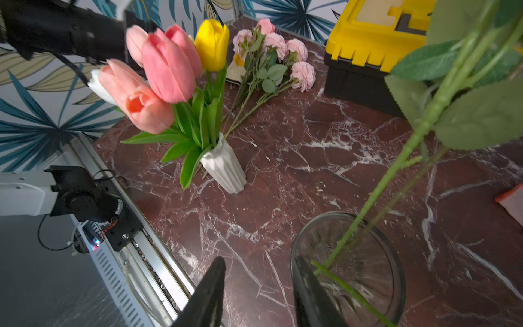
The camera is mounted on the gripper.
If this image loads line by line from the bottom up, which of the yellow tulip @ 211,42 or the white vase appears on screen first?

the white vase

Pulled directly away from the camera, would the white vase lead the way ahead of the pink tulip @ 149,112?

yes

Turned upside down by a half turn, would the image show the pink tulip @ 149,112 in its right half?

yes

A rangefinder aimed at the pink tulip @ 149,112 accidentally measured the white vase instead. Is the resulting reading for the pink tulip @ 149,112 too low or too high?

too high

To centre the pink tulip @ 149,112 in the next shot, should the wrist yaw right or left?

left

